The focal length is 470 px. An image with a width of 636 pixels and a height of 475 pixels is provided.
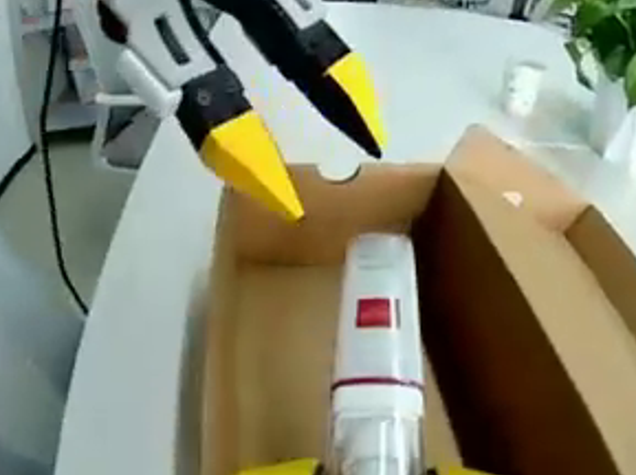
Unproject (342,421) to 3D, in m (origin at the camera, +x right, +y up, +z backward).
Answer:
(0.006, -0.052, -0.125)

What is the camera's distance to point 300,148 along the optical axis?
0.54 metres

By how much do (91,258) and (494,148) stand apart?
1517 mm

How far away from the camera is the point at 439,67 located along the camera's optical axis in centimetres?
84.5

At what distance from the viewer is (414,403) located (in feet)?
0.42

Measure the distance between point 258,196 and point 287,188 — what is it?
0.01 meters

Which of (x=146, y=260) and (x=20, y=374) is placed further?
(x=146, y=260)

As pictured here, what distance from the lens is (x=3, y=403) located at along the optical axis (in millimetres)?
226

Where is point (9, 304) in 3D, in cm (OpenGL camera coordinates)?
(-20.5, -4.2, -25.6)

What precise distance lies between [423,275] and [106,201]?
1740 millimetres

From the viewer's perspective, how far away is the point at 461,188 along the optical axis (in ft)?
0.97

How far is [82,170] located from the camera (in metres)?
2.00

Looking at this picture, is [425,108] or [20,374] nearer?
[20,374]

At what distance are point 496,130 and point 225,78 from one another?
1.704 feet

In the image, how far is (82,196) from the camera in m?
1.82

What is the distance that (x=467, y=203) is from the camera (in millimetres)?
282

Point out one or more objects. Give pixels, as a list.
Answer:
- box [621, 322]

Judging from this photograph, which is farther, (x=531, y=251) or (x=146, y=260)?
(x=146, y=260)
